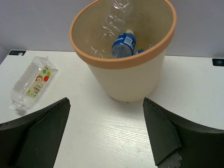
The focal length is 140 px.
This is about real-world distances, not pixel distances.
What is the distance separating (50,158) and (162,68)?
488mm

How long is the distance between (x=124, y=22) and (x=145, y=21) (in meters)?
0.061

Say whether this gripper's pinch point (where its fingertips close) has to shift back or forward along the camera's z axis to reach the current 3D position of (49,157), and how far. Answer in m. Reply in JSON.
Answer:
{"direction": "back", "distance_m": 0.047}

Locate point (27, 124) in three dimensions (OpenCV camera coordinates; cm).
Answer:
(-4.9, 2.2, 7.9)

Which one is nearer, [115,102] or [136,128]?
[136,128]

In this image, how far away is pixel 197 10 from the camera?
1.218 feet

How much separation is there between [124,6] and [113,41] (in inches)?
3.83

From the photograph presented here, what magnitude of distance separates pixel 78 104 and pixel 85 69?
0.160m

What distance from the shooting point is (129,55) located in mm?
383

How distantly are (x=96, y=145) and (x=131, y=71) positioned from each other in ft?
0.879

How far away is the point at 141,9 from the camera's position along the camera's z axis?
37.3cm

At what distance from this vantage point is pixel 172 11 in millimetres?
286

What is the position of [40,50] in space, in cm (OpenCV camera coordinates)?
(-37.3, -18.7, 71.1)

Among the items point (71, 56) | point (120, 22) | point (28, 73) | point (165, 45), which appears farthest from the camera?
point (71, 56)

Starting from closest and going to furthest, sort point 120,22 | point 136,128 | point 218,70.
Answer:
point 120,22
point 136,128
point 218,70

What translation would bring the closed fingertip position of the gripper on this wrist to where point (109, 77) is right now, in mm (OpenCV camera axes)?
(1, -36, 170)

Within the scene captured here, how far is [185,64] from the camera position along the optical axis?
503 mm

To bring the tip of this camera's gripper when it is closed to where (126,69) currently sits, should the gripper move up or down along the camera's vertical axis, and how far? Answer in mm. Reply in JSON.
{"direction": "up", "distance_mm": 51}

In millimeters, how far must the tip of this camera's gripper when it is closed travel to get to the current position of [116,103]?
334

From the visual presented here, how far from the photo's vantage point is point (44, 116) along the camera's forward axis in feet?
0.312

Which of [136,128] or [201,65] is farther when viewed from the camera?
[201,65]

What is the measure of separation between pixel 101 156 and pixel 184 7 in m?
0.486

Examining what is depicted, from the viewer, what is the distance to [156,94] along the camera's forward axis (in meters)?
0.467

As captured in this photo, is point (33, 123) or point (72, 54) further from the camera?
point (72, 54)

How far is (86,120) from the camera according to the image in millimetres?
470

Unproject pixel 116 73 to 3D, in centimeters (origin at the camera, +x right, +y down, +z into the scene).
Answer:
(1.0, -2.7, 29.2)

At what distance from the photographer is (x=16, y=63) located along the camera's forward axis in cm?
70.0
